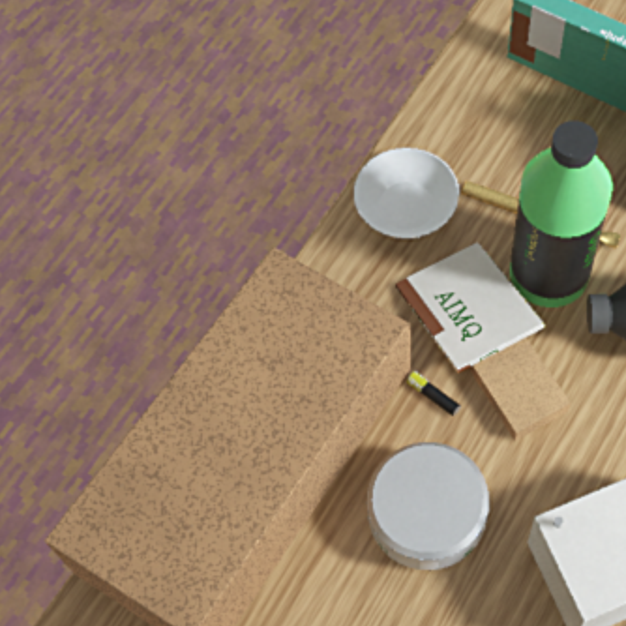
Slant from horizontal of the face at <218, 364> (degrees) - 0°
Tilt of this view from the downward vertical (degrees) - 27°
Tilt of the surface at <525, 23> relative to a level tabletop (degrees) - 90°
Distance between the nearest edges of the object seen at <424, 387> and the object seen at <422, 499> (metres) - 0.032 m
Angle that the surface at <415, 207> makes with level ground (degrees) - 0°
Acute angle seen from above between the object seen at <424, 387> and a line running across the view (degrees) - 41°
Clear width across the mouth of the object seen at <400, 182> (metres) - 0.082 m
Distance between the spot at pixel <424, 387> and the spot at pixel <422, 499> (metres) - 0.098 m
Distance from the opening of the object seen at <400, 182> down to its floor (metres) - 0.021 m
